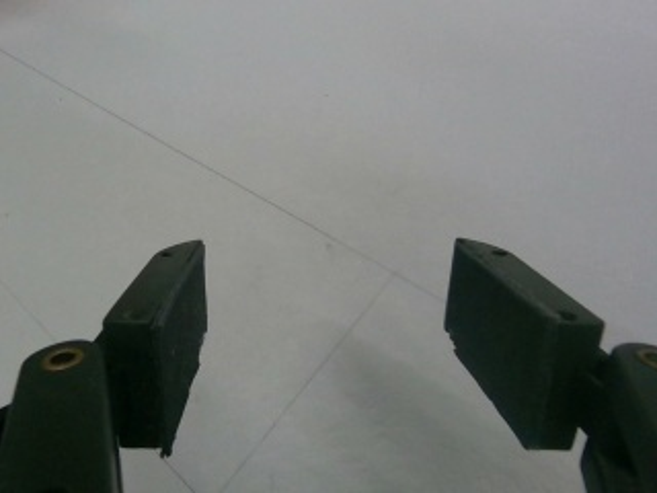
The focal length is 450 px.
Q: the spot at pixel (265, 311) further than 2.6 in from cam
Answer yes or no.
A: yes
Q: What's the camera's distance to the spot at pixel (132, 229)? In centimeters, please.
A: 18.0 cm
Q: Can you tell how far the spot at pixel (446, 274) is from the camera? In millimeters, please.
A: 160 mm
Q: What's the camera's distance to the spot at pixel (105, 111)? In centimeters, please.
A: 22.6 cm
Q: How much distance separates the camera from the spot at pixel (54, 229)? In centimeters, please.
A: 18.3 cm
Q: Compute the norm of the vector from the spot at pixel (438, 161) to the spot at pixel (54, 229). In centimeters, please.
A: 16.7 cm
